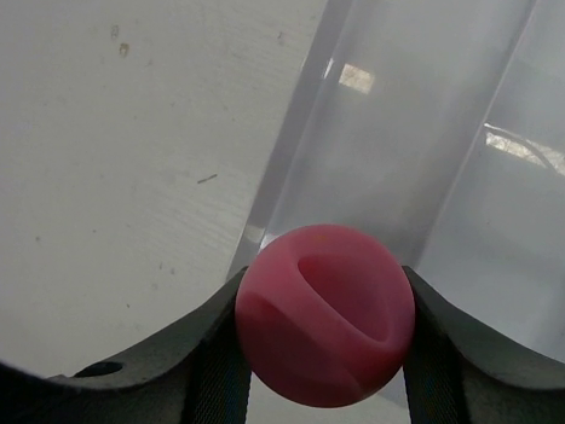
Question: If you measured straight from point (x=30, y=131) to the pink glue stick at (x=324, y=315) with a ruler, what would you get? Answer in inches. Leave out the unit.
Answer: 10.2

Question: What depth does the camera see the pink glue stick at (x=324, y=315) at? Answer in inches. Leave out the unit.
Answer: 4.1

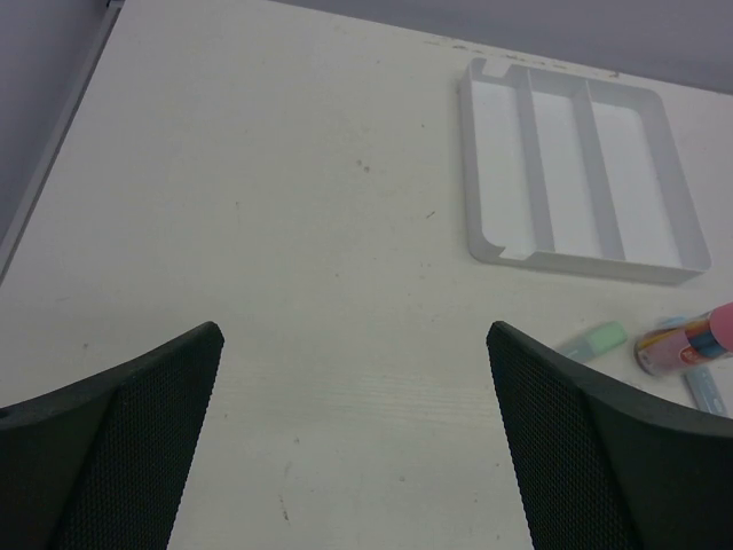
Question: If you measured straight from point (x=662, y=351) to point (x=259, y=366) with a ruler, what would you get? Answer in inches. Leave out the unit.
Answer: 14.7

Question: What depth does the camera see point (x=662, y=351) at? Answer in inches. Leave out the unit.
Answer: 16.5

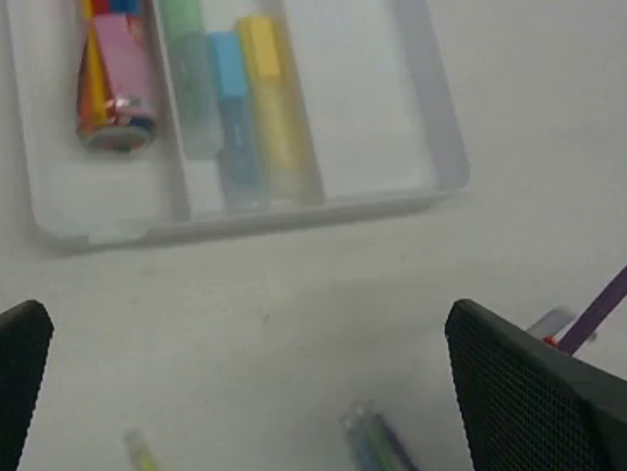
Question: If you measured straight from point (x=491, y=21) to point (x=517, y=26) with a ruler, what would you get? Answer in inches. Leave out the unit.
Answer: 0.9

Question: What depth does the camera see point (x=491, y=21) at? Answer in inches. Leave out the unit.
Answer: 19.9

